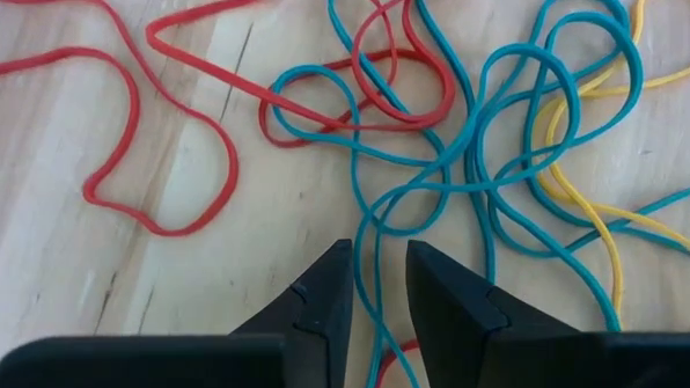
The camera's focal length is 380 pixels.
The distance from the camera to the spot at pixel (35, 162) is 119 millimetres.
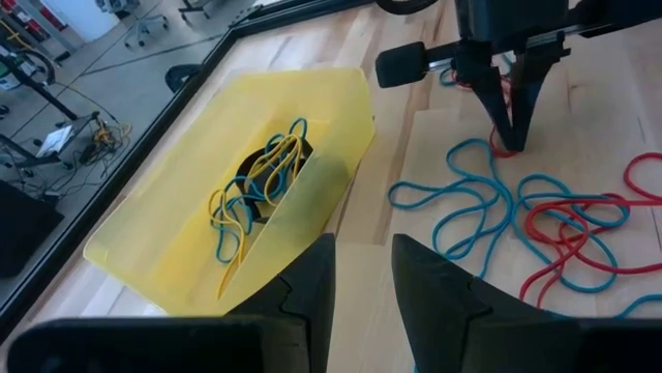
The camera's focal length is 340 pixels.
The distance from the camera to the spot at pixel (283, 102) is 405 millimetres.
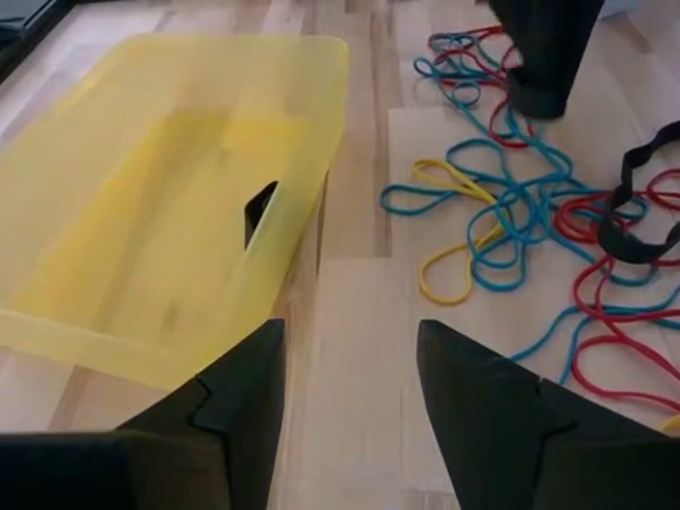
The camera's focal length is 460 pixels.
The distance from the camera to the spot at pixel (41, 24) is 524 millimetres.
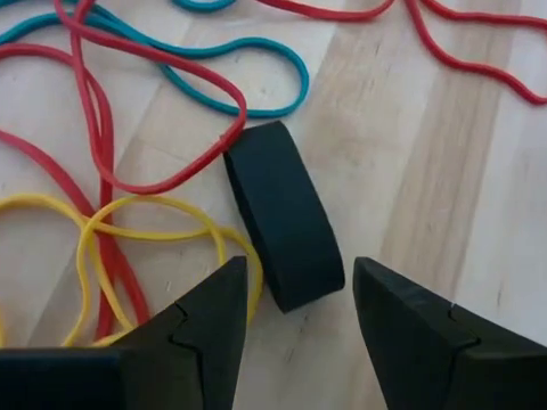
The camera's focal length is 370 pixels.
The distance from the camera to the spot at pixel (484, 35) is 154 millimetres.
